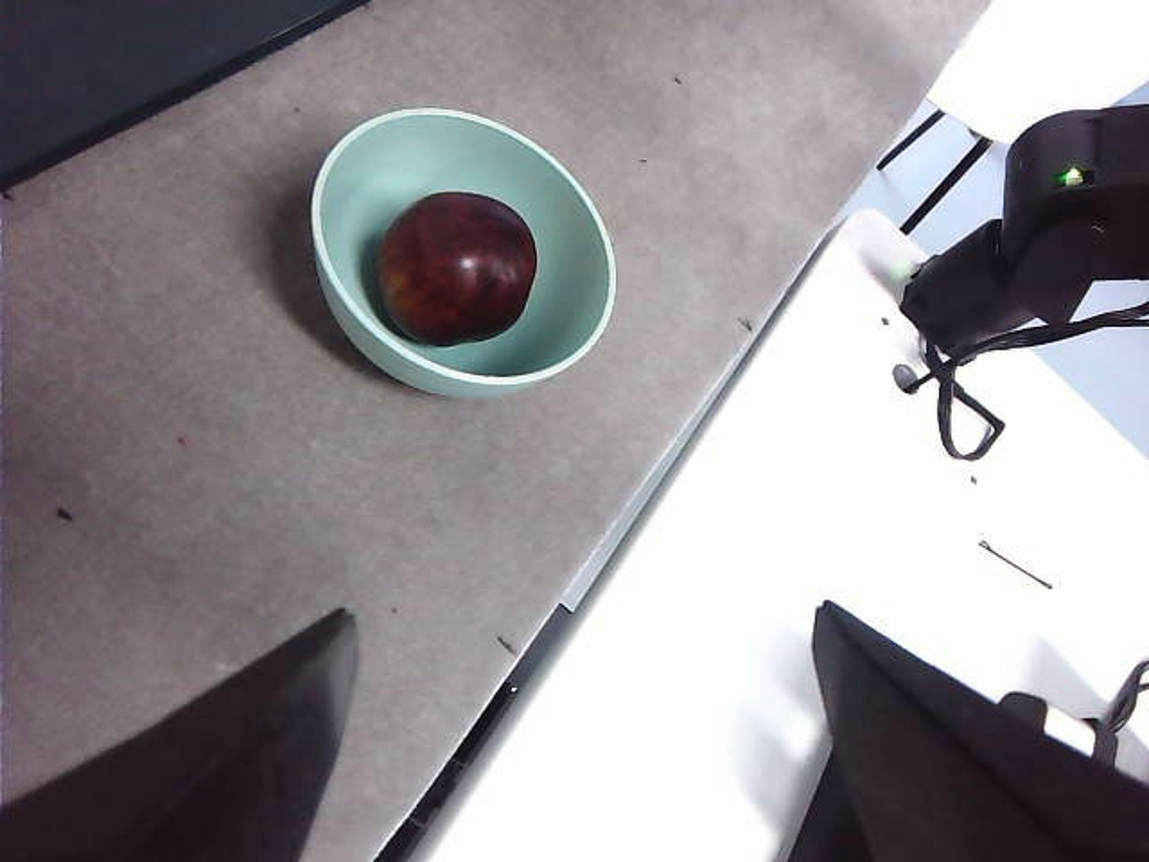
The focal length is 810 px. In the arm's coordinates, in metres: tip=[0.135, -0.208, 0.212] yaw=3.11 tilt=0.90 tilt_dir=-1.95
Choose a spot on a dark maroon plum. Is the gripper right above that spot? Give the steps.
Dark maroon plum: pixel (456, 255)
Going straight down, the gripper lands at: (373, 753)
Offset right in the picture ~ 0.001 m
Offset up in the picture ~ 0.169 m
Picture right, in the arm's axes = (cos(yaw), sin(yaw)) = (cos(3.11), sin(3.11)) = (-1.000, 0.032)
Picture up, in the arm's axes = (-sin(yaw), cos(yaw)) = (-0.032, -1.000)
Move = offset right * picture right + offset up * picture up = 0.001 * (-1.000, 0.032) + 0.169 * (-0.032, -1.000) = (-0.006, -0.169) m
Goal = tip + move = (0.135, -0.208) + (-0.006, -0.169) = (0.129, -0.377) m
Length of the move = sqrt((-0.006)**2 + (-0.169)**2) = 0.169 m
Lined up (within 0.02 m)? 0.169 >= 0.02, so no
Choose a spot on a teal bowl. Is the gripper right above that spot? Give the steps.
Teal bowl: pixel (404, 157)
Going straight down, the gripper lands at: (373, 753)
Offset right in the picture ~ -0.021 m (measured parallel to the ground, though from here the point appears right of the landing spot)
Offset up in the picture ~ 0.224 m
Picture right, in the arm's axes = (cos(yaw), sin(yaw)) = (cos(3.11), sin(3.11)) = (-1.000, 0.032)
Picture up, in the arm's axes = (-sin(yaw), cos(yaw)) = (-0.032, -1.000)
Move = offset right * picture right + offset up * picture up = -0.021 * (-1.000, 0.032) + 0.224 * (-0.032, -1.000) = (0.014, -0.225) m
Goal = tip + move = (0.135, -0.208) + (0.014, -0.225) = (0.149, -0.433) m
Length of the move = sqrt(0.014**2 + (-0.225)**2) = 0.225 m
Lined up (within 0.02 m)? 0.225 >= 0.02, so no
